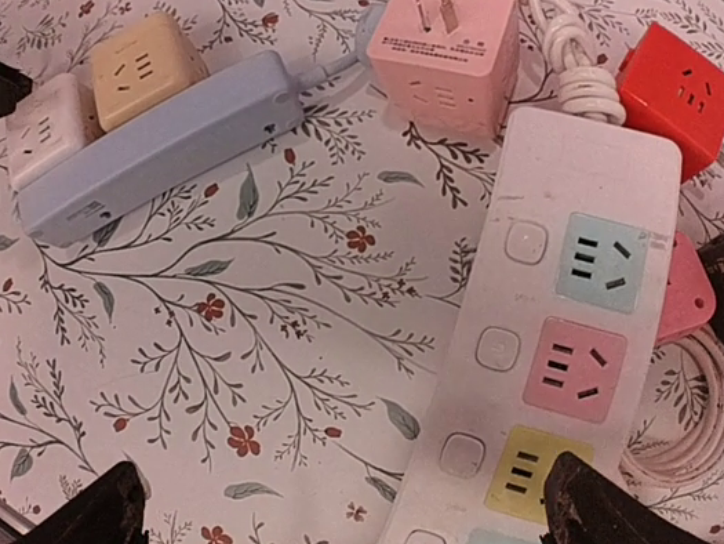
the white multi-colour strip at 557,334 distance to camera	16.4 centimetres
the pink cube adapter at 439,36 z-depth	19.0 centimetres
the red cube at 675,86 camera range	18.0 centimetres
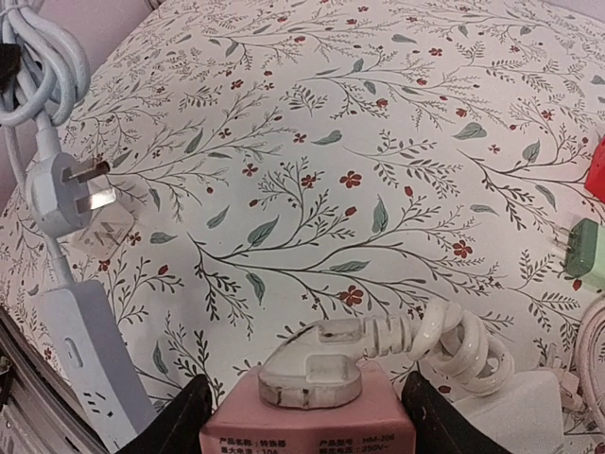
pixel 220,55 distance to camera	39.5 centimetres
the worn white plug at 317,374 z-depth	8.9 centimetres
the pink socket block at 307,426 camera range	7.3 centimetres
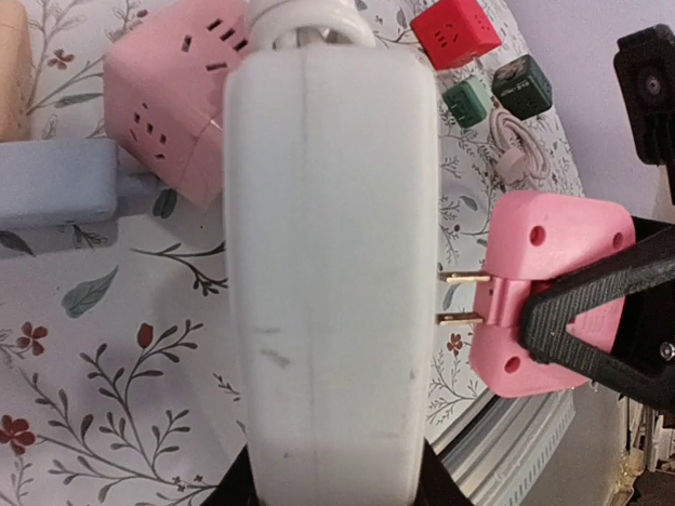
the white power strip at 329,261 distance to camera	4.8 centimetres
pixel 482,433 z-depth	27.9 centimetres
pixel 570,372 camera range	10.4 centimetres
